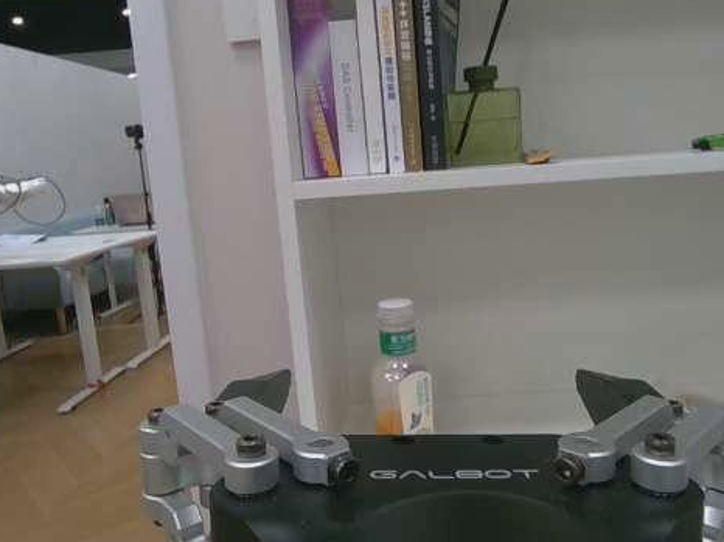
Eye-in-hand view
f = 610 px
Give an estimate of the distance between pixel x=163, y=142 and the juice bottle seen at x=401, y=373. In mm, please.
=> Approximately 489 mm.
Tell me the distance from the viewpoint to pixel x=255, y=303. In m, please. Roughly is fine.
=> Approximately 0.93 m.
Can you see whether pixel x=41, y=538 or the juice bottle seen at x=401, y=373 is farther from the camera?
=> Pixel x=41, y=538.
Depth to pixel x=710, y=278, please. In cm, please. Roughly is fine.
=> Approximately 84 cm.
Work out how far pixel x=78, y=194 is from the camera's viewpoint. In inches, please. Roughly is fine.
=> Approximately 193 in.
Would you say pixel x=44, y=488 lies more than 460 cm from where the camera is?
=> No.
